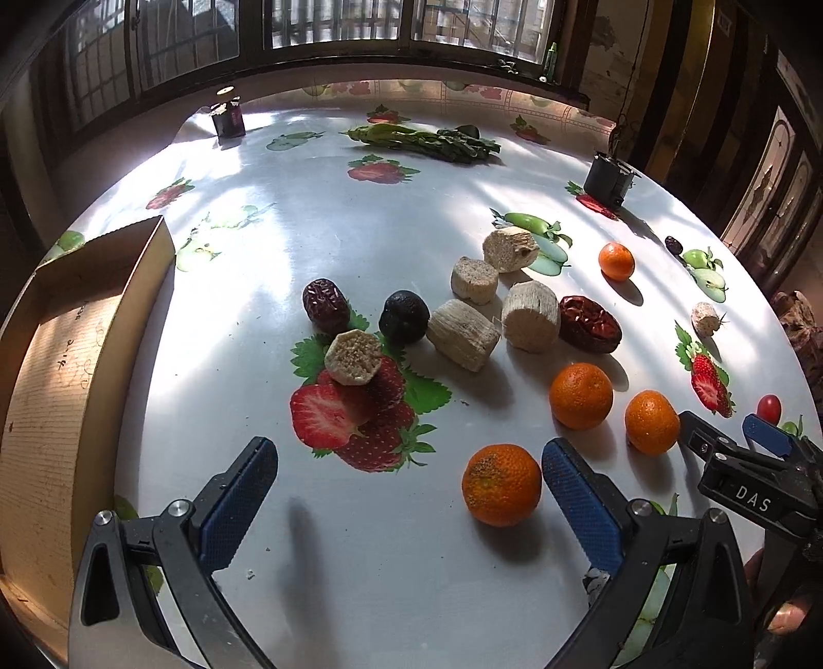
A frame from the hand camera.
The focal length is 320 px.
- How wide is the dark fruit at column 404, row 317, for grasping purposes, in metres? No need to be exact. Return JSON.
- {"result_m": 0.02}
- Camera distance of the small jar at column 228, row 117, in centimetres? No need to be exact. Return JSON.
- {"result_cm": 38}
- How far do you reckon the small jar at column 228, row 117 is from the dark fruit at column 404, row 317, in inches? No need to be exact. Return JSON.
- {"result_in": 22}
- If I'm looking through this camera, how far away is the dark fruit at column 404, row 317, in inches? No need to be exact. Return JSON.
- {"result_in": 6}
